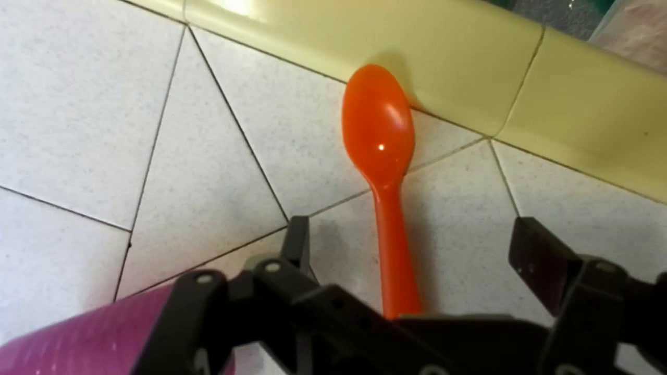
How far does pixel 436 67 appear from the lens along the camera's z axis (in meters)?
0.173

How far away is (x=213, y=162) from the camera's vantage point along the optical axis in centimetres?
19.1

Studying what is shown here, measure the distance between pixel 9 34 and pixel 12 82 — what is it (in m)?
0.022

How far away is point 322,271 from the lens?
0.662 ft

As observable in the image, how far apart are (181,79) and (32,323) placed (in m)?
0.162

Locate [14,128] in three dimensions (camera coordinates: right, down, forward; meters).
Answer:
(-0.160, -0.030, 0.190)

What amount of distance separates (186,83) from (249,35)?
1.53 inches

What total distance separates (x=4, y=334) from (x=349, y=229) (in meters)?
0.204

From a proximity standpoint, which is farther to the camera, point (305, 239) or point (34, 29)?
point (34, 29)

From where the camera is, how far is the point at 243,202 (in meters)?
0.195

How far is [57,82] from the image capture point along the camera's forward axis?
0.606ft

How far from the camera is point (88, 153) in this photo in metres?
0.192

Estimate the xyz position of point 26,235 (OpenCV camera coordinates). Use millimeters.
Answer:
(-164, 24, 202)

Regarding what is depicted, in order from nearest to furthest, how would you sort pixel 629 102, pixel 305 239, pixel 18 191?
pixel 305 239, pixel 629 102, pixel 18 191

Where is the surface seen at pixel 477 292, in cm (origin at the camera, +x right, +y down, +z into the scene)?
(7.4, 5.5, 20.1)

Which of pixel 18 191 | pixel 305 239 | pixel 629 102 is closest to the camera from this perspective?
pixel 305 239

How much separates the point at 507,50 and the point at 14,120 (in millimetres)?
238

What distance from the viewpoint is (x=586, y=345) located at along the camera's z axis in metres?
0.077

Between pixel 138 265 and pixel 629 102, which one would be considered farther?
pixel 138 265

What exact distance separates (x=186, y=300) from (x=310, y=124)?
0.109 meters

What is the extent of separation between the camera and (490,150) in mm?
185

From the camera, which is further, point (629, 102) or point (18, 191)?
point (18, 191)

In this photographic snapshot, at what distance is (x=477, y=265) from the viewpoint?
0.649 ft
